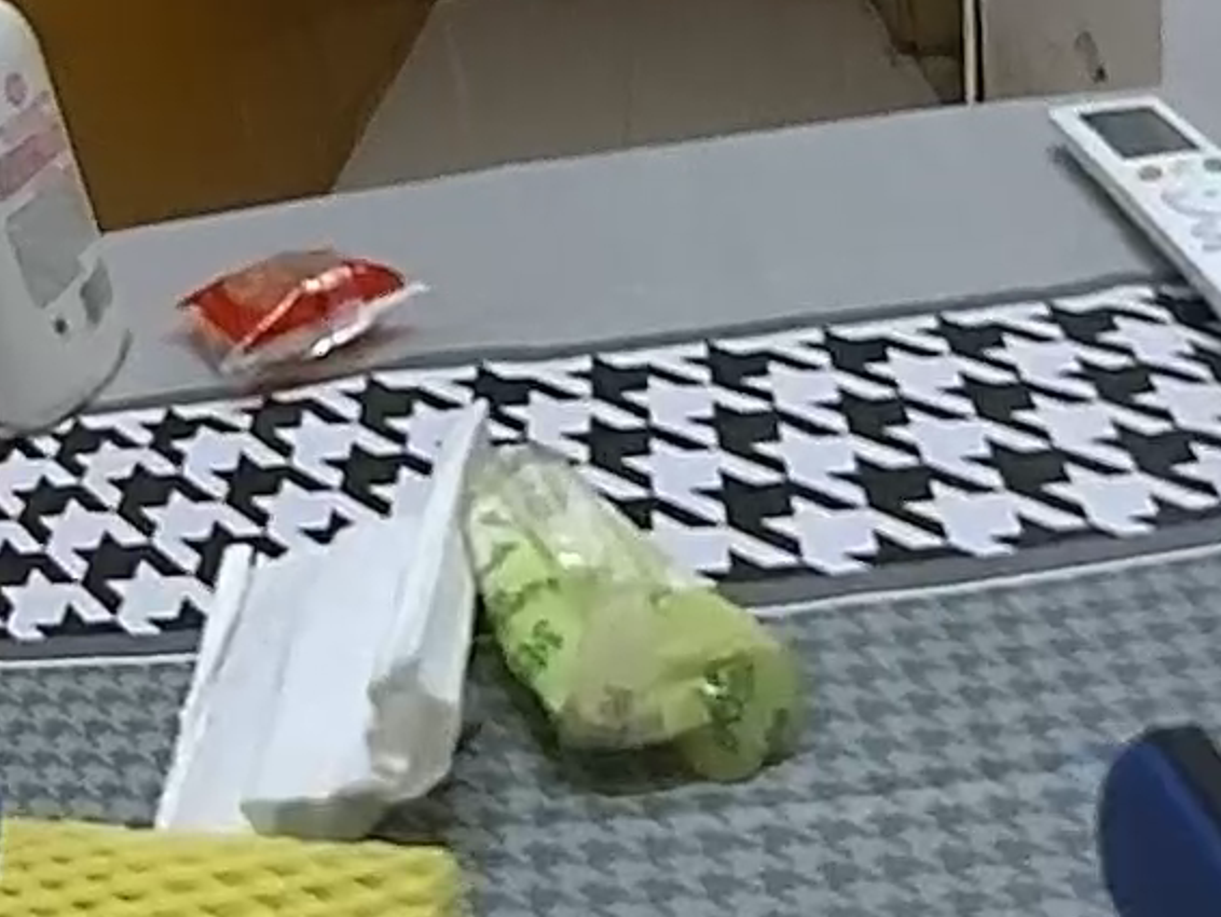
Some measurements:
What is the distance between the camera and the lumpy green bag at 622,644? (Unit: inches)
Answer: 9.9 in
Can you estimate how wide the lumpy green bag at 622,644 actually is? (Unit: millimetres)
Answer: 42 mm
